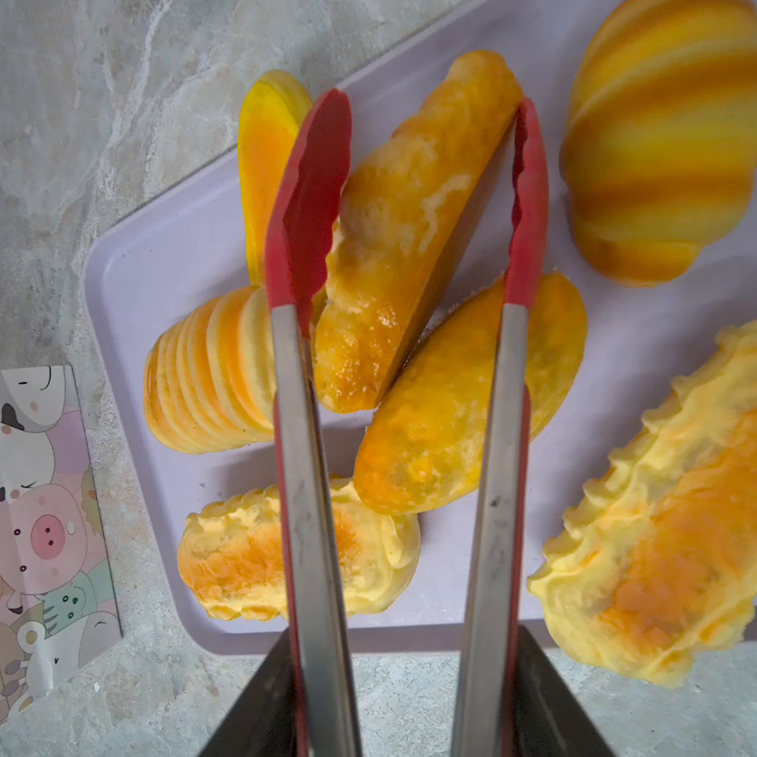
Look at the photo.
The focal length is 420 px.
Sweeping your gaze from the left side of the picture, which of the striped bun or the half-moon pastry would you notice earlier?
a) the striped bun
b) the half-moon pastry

b

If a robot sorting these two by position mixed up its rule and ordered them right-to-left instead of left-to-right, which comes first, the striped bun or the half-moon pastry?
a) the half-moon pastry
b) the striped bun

b

